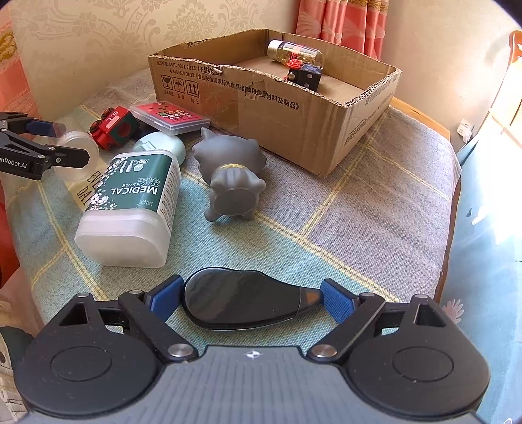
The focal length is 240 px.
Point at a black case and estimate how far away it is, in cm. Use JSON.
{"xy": [241, 298], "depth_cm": 12.2}
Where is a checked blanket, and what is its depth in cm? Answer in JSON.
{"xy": [342, 228], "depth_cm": 18.5}
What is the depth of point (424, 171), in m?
0.236
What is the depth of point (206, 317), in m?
0.114
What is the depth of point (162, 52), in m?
0.241
